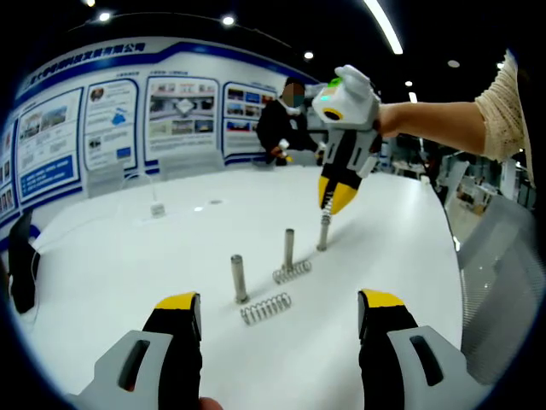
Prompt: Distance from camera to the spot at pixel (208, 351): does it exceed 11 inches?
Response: no

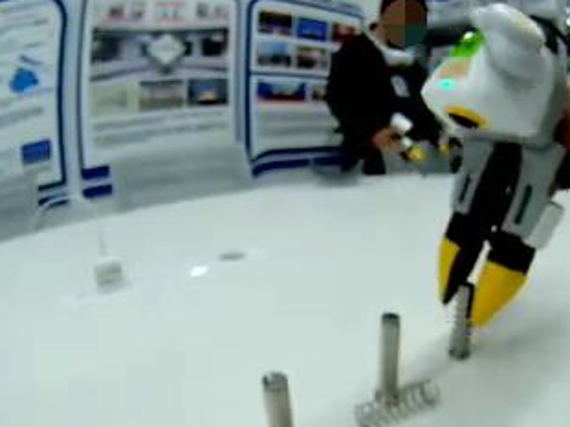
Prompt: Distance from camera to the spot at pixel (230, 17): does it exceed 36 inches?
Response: yes

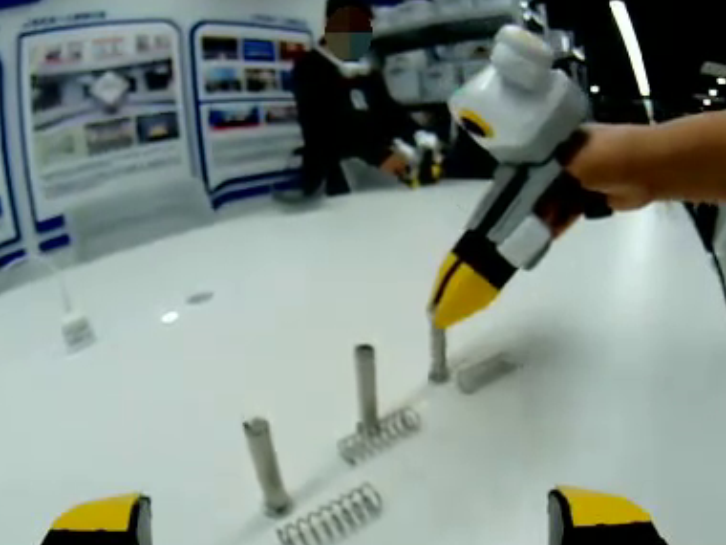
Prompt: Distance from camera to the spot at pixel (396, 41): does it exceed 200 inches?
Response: no

